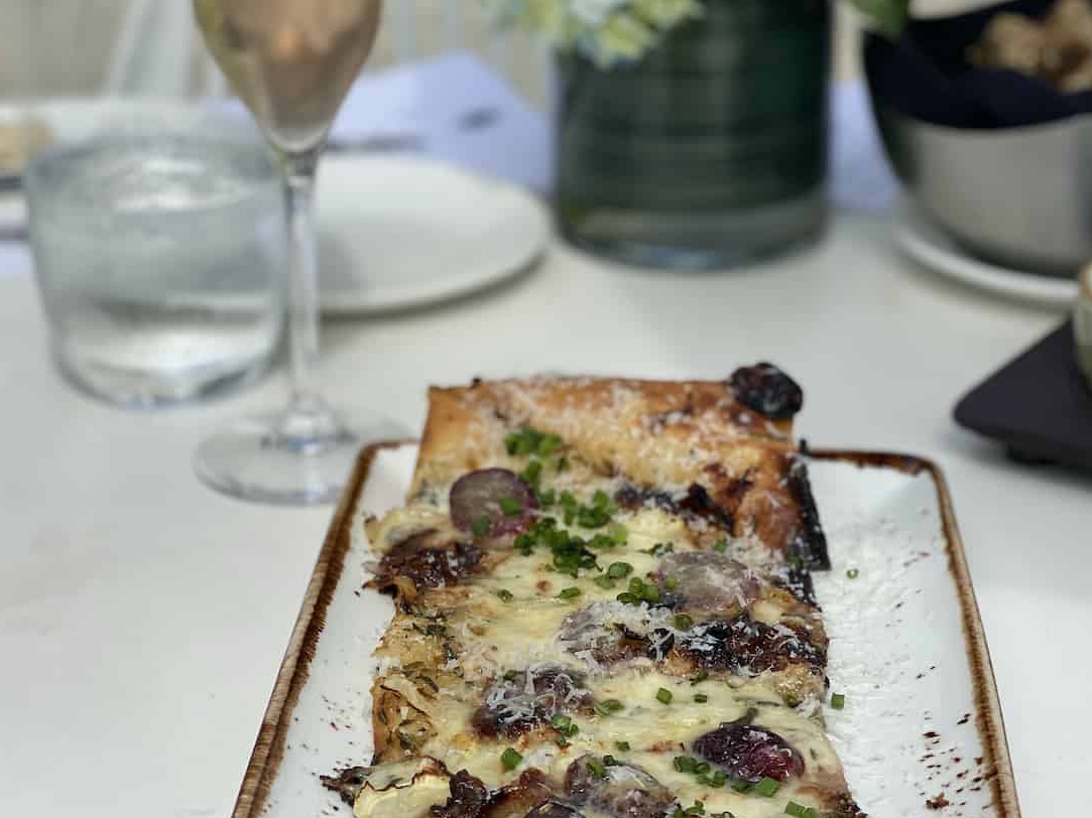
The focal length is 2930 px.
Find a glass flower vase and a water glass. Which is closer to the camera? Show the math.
Glass flower vase: pixel (704, 132), depth ≈ 98.1 cm
Water glass: pixel (160, 264), depth ≈ 89.0 cm
Depths: 89.0 < 98.1
Answer: water glass
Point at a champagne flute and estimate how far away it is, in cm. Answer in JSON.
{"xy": [284, 6], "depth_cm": 81.2}
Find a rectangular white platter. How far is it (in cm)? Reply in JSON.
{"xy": [883, 742], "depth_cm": 70.5}
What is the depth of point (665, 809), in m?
0.659
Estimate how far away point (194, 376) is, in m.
0.918
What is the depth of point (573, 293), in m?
1.003
